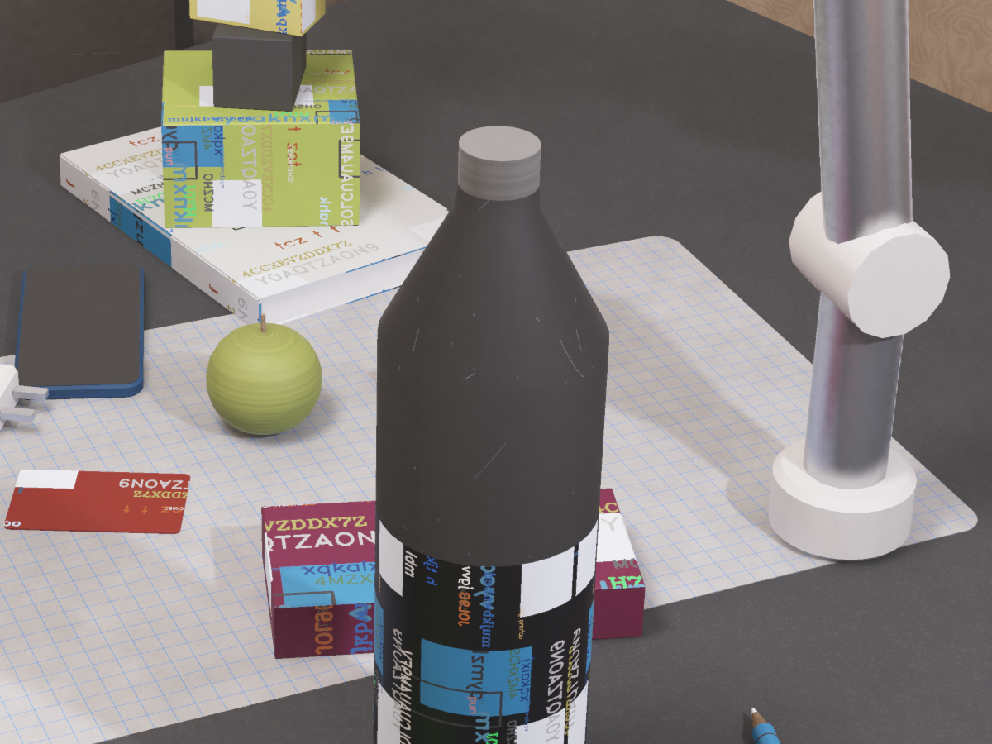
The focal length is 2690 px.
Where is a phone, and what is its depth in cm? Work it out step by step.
Location: (82, 330)
Endpoints: (17, 331), (143, 331)
Apparent size = 143 - 17 = 126 px
Physical size ~ 6.8 cm
Depth = focal length * physical size / apparent size = 2690 * 6.8 / 126 = 145.2 cm
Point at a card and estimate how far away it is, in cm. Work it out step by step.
Location: (98, 502)
Endpoints: (11, 499), (185, 504)
Apparent size = sqrt((185 - 11)**2 + (504 - 499)**2) = 174 px
Physical size ~ 8.6 cm
Depth = focal length * physical size / apparent size = 2690 * 8.6 / 174 = 133.0 cm
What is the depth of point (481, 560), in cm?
101.8
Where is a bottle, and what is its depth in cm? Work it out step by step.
Location: (488, 470)
Endpoints: (376, 434), (602, 436)
Apparent size = sqrt((602 - 376)**2 + (436 - 434)**2) = 226 px
Physical size ~ 8.6 cm
Depth = focal length * physical size / apparent size = 2690 * 8.6 / 226 = 102.4 cm
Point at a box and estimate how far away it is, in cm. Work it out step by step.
Location: (260, 150)
Endpoints: (162, 139), (359, 138)
Apparent size = sqrt((359 - 162)**2 + (139 - 138)**2) = 197 px
Physical size ~ 11.1 cm
Depth = focal length * physical size / apparent size = 2690 * 11.1 / 197 = 151.6 cm
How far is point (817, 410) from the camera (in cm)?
128.8
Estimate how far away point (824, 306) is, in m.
1.26
